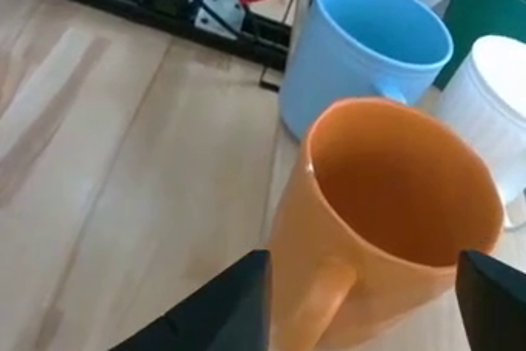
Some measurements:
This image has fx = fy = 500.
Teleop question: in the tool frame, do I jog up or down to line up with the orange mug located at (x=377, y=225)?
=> Down
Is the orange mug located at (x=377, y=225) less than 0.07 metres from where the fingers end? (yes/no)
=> No
